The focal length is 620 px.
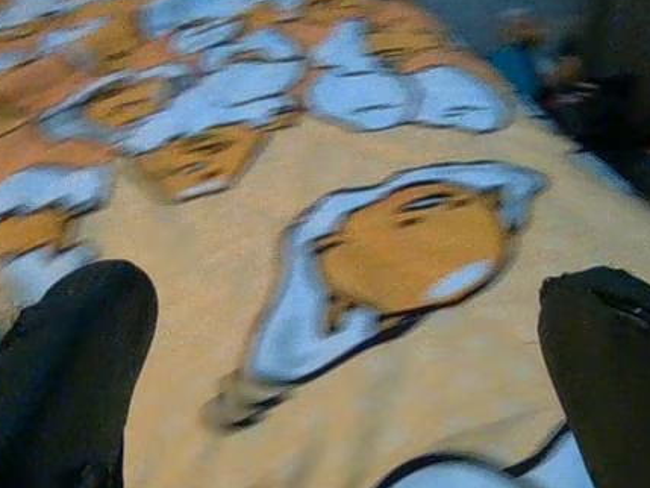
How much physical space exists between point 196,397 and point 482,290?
0.585ft

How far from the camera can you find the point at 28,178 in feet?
1.857

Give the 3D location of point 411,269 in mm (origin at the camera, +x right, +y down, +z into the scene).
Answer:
(54, 16, 398)

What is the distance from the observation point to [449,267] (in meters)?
0.397

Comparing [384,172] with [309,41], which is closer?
[384,172]

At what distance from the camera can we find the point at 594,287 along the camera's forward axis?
92 millimetres

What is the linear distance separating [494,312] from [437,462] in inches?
3.95

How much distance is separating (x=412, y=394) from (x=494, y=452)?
0.158 ft

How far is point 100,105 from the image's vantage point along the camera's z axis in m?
0.695

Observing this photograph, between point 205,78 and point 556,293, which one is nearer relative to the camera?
point 556,293

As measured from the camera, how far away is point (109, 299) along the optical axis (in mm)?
86

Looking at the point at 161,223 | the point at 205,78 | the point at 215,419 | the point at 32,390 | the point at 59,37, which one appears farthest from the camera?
the point at 59,37

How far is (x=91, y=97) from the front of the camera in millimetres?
716

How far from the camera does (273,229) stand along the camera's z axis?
0.449 meters

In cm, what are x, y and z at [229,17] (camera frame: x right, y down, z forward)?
(-13.4, -31.6, 87.5)

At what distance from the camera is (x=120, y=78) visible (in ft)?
2.471

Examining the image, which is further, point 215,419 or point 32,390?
point 215,419

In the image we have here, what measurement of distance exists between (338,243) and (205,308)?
0.324 ft

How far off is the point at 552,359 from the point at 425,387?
0.782ft

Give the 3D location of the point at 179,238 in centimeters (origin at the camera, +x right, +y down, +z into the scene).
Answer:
(-10.7, -0.3, 45.9)

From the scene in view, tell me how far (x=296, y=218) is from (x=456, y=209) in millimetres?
113

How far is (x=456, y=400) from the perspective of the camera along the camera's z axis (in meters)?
0.325

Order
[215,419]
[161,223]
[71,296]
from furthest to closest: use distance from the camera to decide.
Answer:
[161,223]
[215,419]
[71,296]
